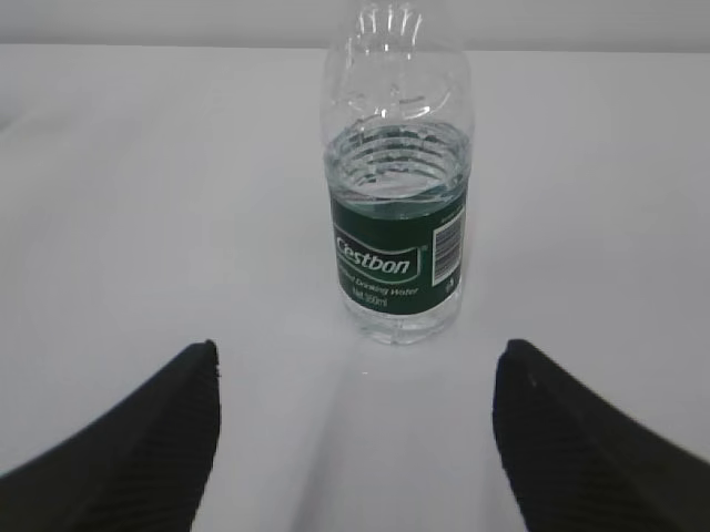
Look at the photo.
What's the camera's distance to the surface at (496, 26)?
About 0.505 meters
How far is the surface at (70, 200) from me, looking through this camera?
About 0.372 meters
how much further is the surface at (273, 104) than the surface at (544, 310) from the cam
About 0.189 meters
Tell me the distance between the camera and the surface at (466, 20).
About 0.507 meters
Is it the case that the surface at (118, 217) lies farther from the camera than the surface at (219, 483)?
Yes
